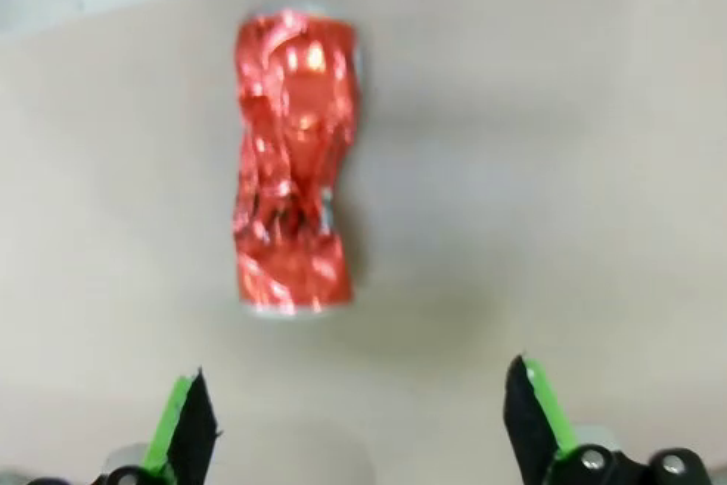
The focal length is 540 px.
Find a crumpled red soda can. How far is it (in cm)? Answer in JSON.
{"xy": [294, 162], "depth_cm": 21.7}
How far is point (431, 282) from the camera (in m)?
0.252
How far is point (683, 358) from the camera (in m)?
0.235
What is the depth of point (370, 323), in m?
0.257
